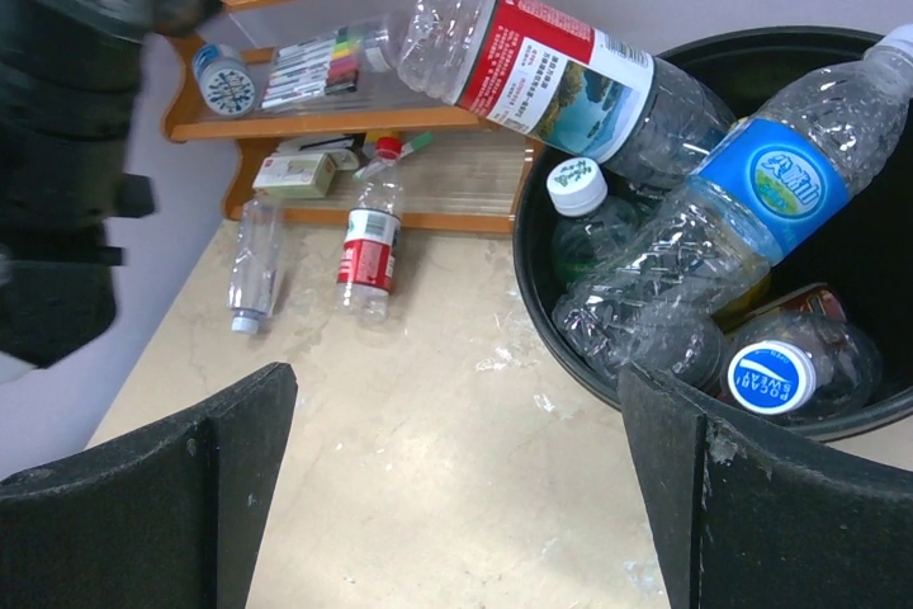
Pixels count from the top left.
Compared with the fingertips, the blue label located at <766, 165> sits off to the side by 14.2 cm right.
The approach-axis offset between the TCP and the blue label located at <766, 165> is 12.7 cm.
